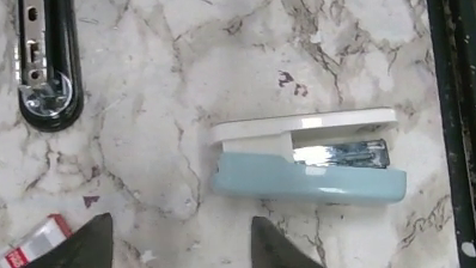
The physical width of the stapler at [322, 157] comes out to 2 in.
The estimated length of the stapler at [322, 157] is 4 in.
